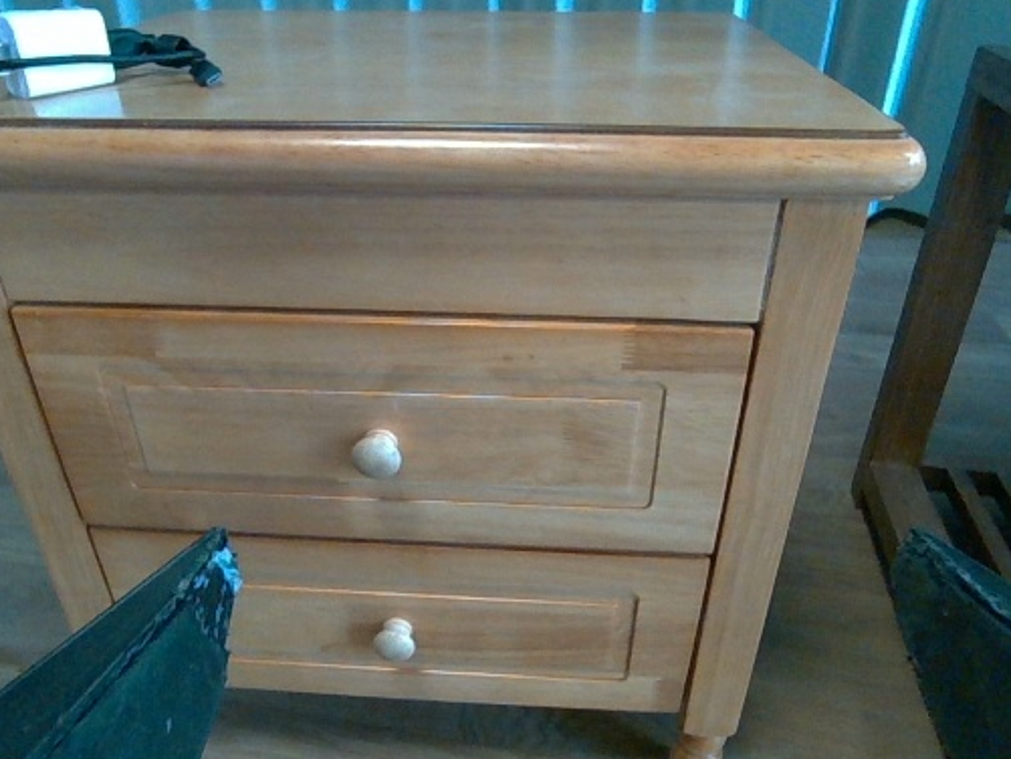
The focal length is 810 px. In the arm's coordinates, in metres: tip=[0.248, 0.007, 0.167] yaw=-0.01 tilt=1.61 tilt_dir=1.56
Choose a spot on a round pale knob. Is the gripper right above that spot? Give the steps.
Round pale knob: pixel (376, 455)
Spot straight below the gripper: below the picture
Offset right in the picture ≈ -0.068 m
Offset up in the picture ≈ 0.263 m
Picture right, in the arm's axes = (cos(yaw), sin(yaw)) = (cos(-0.01), sin(-0.01)) = (1.000, -0.010)
Picture up, in the arm's axes = (-sin(yaw), cos(yaw)) = (0.010, 1.000)
Move = offset right × picture right + offset up × picture up = -0.068 × (1.000, -0.010) + 0.263 × (0.010, 1.000) = (-0.065, 0.264) m
New position = tip + move = (0.248, 0.007) + (-0.065, 0.264) = (0.183, 0.271) m
Length of the move = √((-0.065)² + 0.264²) = 0.272 m
Lined up (within 0.02 m)? 0.272 ≥ 0.02, so no
